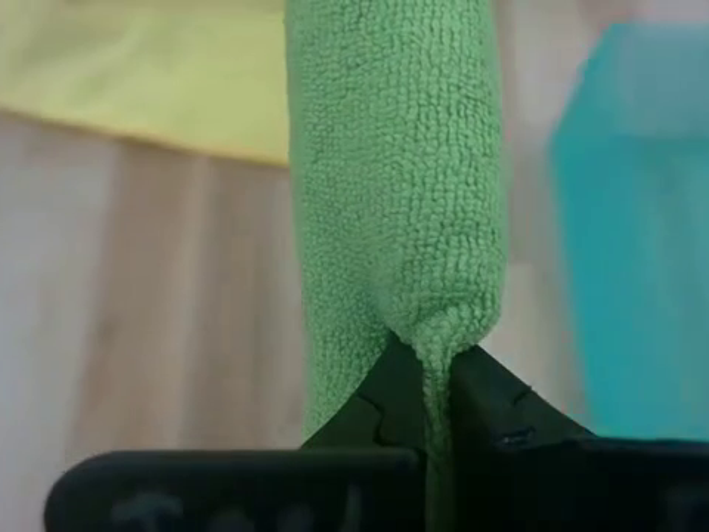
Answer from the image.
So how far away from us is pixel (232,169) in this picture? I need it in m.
The camera is separated from pixel (232,169) by 0.251m.
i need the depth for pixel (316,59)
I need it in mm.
The distance between the lens and pixel (316,59) is 112mm.
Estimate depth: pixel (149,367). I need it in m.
Pixel (149,367) sits 0.220m from the camera.
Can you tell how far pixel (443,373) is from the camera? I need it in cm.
Measured from the camera, pixel (443,373) is 8.8cm away.
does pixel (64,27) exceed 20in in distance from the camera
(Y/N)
N
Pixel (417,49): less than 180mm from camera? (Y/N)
Y
